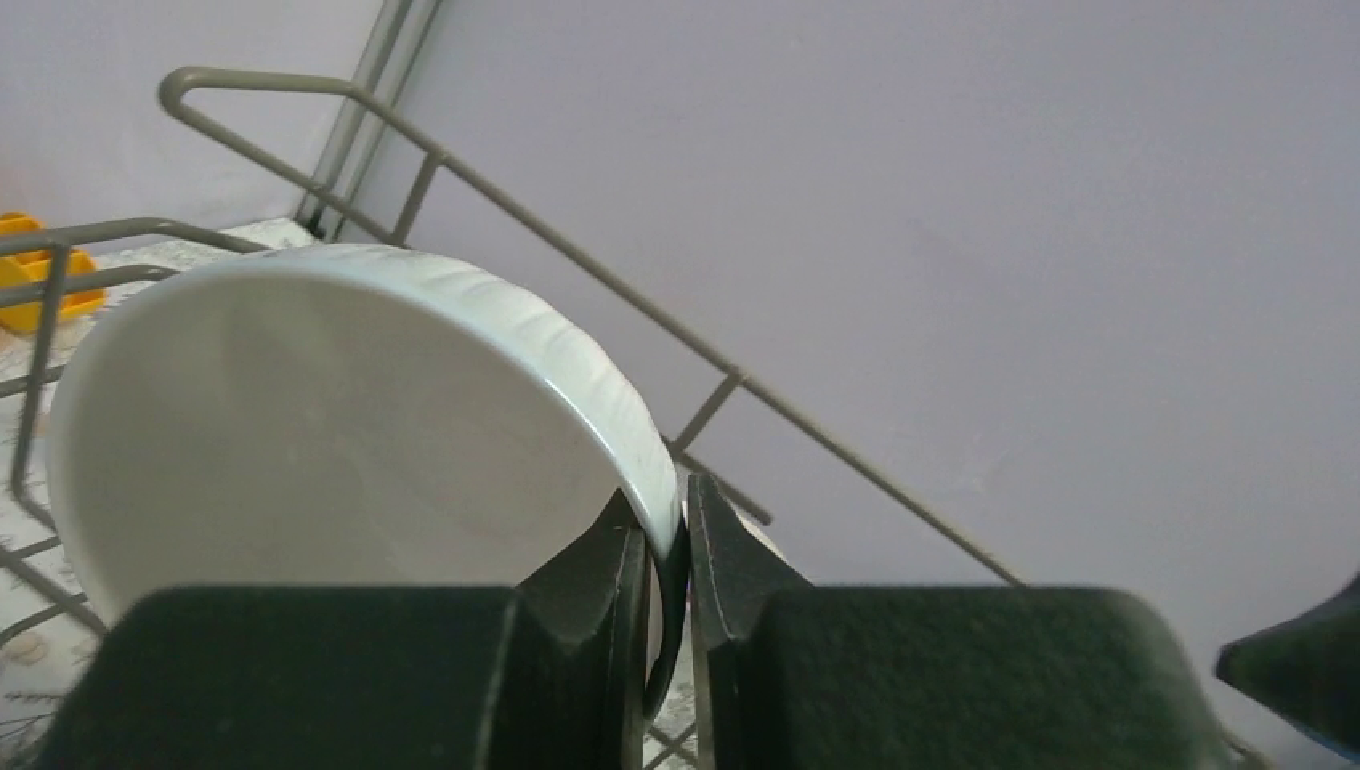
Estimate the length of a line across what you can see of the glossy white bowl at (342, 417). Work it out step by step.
Actual span ≈ 10.4 cm
Edge pixels: (49, 449), (636, 393)
Span in pixels = √((636 − 49)² + (449 − 393)²) = 590 px
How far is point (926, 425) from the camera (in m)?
0.588
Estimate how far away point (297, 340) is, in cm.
13.5
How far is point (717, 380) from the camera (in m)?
0.601
